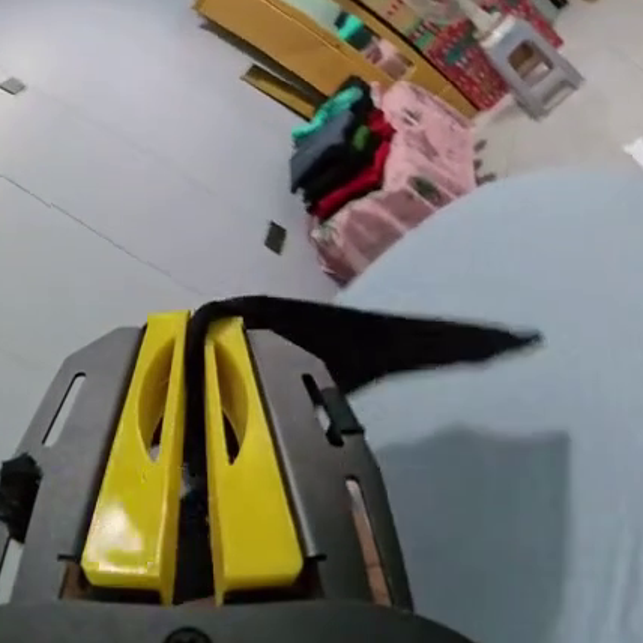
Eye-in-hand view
What's the distance between the point at (116,214) and the point at (250,38)?
A. 2.13 metres B. 4.11 metres
Answer: A
What's the distance to the point at (314,269) from the camera position?
A. 1.19 metres B. 0.31 metres C. 0.61 metres D. 2.34 metres
Answer: D
What's the range from the camera to the point at (116,214)?
A. 1.63 metres B. 2.50 metres C. 1.07 metres
Answer: A
Figure out whether the point at (403,69) or the point at (328,173) is nearer the camera.
A. the point at (328,173) B. the point at (403,69)
Answer: A
What's the distance from my viewpoint to the point at (170,274)?
A. 1.70 metres B. 3.56 metres
Answer: A
How far back from the lens is the point at (250,38)?
A. 2.82 metres B. 1.34 metres
Answer: A
distance camera the point at (373,6)
A. 1.27 metres B. 2.55 metres C. 5.14 metres
Answer: B
